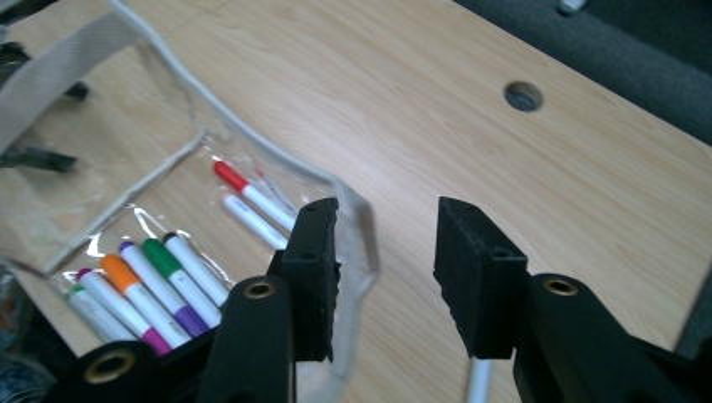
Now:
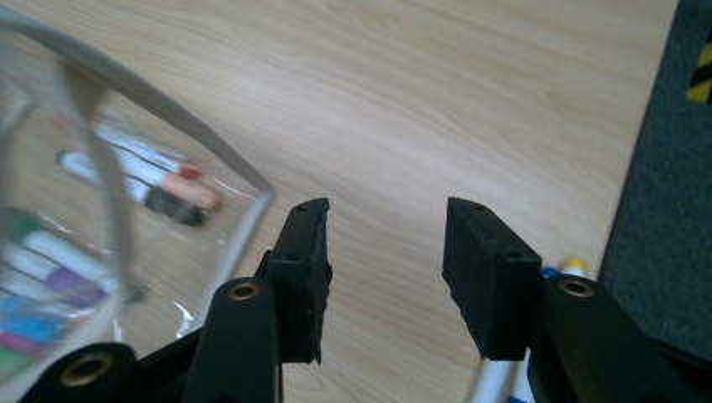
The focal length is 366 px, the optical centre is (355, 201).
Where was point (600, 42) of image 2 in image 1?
[670, 212]
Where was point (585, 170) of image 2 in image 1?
[642, 323]
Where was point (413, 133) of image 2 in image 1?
hidden
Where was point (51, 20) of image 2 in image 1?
[222, 78]
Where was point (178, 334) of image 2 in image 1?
hidden
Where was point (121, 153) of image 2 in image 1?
[264, 208]
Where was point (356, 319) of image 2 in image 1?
out of view
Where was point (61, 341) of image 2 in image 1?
hidden
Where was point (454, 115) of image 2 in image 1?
[537, 244]
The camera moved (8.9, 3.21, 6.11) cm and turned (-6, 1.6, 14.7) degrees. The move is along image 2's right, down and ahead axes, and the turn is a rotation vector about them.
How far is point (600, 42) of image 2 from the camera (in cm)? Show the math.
In image 1: (670, 212)
Lens distortion: small
Corrected for the turn = (670, 212) rotated by (6, -1.6, -14.7) degrees = (645, 96)
Shift in y = 96 − 42 = 54 px
Pixels from centre = 96 − 201 = -105 px
Depth = (focal length × move down − pixels from centre × move ahead) ÷ shift = (366 × 3.21 − (-105) × 6.11) ÷ 54 = (1174.86 − (-641.55)) ÷ 54 = 1816.41 ÷ 54 = 33.6 cm
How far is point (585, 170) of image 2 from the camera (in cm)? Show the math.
In image 1: (642, 323)
Lens distortion: small
Corrected for the turn = (642, 323) rotated by (6, -1.6, -14.7) degrees = (637, 208)
Shift in x = 637 − 585 = 52 px
Pixels from centre = 637 − 355 = 282 px
Depth = (focal length × move right − pixels from centre × move ahead) ÷ shift = (366 × 8.9 − 282 × 6.11) ÷ 52 = (3257.4 − 1723.02) ÷ 52 = 1534.38 ÷ 52 = 29.5 cm
